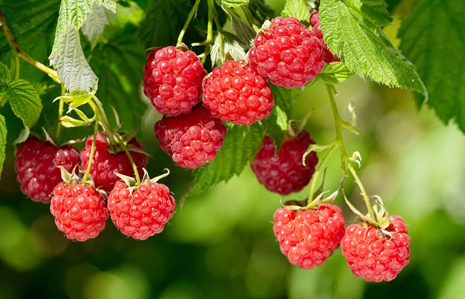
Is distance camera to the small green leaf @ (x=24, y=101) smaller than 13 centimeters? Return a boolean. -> False
